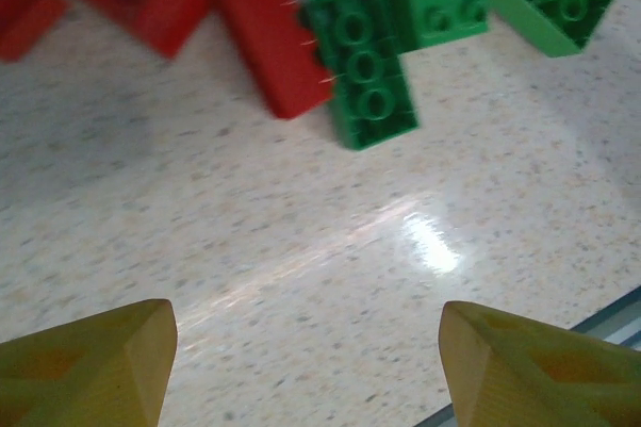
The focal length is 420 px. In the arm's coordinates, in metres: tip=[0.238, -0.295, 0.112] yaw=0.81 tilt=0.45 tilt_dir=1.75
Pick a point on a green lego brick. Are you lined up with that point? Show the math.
Green lego brick: at (552, 0)
Going straight down, the gripper lands at: (247, 222)
Gap right in the image ≈ 0.136 m
Gap up in the image ≈ 0.101 m
Image right, in the arm's axes = (cos(yaw), sin(yaw)) = (cos(0.81), sin(0.81)) = (0.689, 0.724)
Image up, in the arm's axes = (-sin(yaw), cos(yaw)) = (-0.724, 0.689)
Move = gap right × image right + gap up × image up = 0.136 × (0.689, 0.724) + 0.101 × (-0.724, 0.689) = (0.021, 0.168) m
New position = tip + move = (0.238, -0.295) + (0.021, 0.168) = (0.259, -0.127) m
Distance to move = √(0.021² + 0.168²) = 0.169 m
Lined up (within 0.02 m)? 0.169 ≥ 0.02, so no
